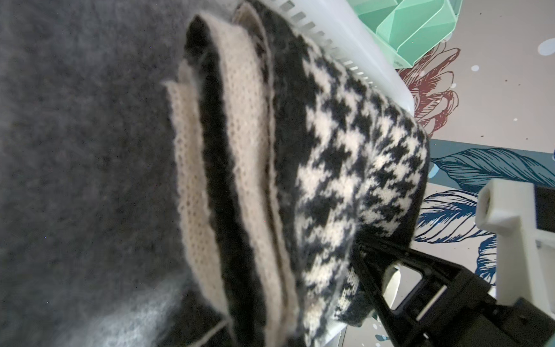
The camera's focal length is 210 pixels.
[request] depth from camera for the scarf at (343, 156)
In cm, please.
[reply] It's roughly 9.3 centimetres from the lens.
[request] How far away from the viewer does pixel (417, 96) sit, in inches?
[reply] That's 18.9 inches.
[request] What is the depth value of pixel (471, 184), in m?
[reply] Estimated at 0.425 metres.
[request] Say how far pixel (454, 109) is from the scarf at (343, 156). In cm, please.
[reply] It's about 47.9 centimetres.
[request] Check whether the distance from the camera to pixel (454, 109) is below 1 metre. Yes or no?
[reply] Yes
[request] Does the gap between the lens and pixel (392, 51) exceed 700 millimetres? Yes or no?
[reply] No
